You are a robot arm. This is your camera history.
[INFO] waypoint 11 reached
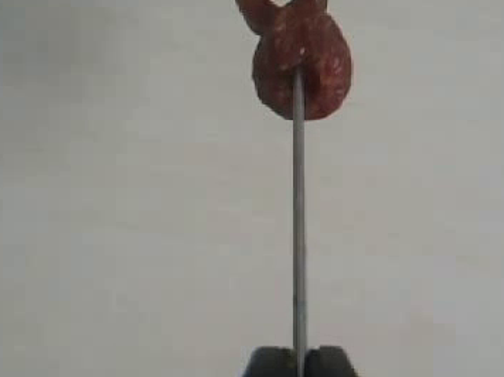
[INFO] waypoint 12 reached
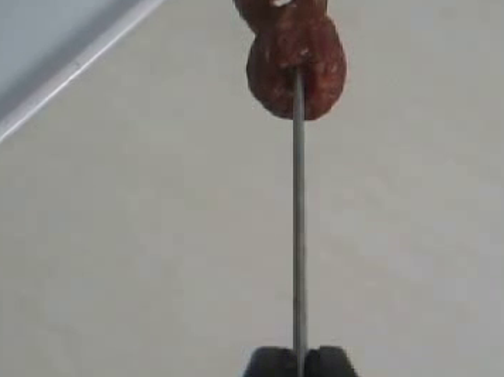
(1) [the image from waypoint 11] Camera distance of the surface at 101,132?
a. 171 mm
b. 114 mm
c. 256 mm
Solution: c.
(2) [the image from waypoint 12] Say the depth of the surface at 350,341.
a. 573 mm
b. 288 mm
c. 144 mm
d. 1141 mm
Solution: b.
